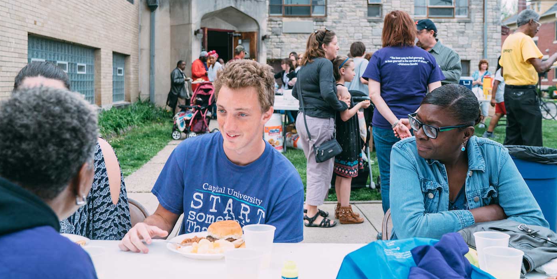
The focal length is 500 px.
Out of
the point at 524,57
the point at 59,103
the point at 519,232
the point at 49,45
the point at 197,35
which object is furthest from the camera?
the point at 197,35

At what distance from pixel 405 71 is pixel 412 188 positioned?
2372 millimetres

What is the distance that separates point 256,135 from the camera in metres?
2.60

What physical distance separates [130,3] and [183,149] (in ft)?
53.8

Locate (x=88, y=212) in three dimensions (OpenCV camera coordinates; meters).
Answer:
(-1.00, 0.38, 2.62)

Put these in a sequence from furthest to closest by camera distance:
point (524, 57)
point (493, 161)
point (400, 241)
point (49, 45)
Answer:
1. point (49, 45)
2. point (524, 57)
3. point (493, 161)
4. point (400, 241)

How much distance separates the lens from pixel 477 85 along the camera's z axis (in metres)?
17.9

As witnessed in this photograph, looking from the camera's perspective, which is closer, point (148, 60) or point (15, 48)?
point (15, 48)

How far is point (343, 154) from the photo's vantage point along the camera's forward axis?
19.6 ft

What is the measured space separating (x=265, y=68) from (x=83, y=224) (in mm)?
1259

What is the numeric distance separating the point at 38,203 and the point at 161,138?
39.1ft

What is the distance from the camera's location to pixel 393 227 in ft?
9.04

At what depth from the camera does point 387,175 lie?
4.80m

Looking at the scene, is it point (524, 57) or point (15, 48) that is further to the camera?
point (15, 48)

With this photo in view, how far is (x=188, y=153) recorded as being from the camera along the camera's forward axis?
2685 mm

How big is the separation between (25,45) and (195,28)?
9.46m

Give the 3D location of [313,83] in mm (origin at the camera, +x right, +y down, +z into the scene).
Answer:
(415, -661, 5884)

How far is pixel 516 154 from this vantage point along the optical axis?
399 centimetres

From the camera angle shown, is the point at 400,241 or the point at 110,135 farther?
the point at 110,135

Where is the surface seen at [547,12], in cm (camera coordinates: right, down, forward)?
(2418, -1138, 4515)

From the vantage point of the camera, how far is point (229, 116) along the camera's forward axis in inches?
102

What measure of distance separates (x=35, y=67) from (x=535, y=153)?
362cm

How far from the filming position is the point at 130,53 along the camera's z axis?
1801 cm
